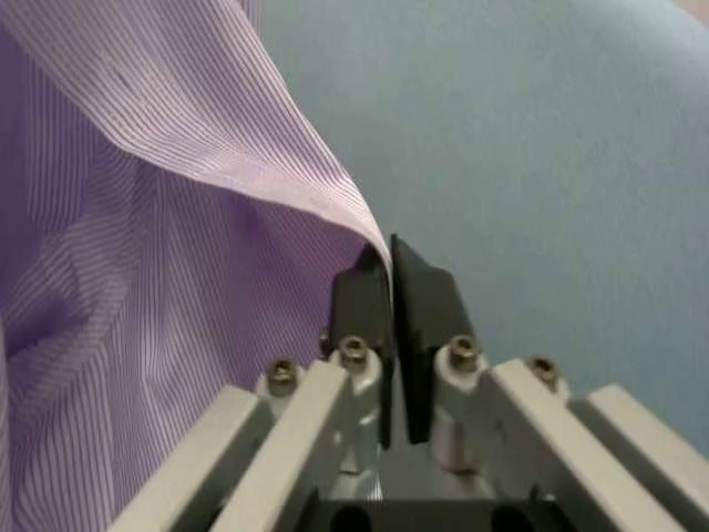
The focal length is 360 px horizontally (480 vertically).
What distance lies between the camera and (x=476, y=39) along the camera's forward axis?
380 millimetres

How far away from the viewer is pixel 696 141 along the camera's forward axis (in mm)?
303

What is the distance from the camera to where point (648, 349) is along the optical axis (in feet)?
1.094

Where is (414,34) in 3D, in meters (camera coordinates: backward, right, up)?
(-0.410, 0.074, 0.202)

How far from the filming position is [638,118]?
31.9 centimetres

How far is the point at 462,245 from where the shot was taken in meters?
0.411

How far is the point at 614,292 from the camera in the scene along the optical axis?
342 mm

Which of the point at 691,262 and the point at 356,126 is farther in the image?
the point at 356,126

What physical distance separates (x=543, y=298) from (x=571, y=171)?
0.100 m

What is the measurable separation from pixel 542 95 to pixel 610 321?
0.591 ft

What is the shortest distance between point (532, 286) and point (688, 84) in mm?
181

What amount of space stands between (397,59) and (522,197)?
7.34 inches

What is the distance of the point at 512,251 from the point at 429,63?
0.183 m

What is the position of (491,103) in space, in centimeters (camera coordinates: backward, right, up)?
(-37.9, 14.9, 13.2)

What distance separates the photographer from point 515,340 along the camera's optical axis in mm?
393

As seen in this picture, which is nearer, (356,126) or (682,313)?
(682,313)

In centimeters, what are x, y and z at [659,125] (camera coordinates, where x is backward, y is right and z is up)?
(-31.3, 27.4, 9.5)

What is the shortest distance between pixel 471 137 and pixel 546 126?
0.074 meters

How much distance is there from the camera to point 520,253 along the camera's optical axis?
381mm

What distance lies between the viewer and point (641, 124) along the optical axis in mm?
319
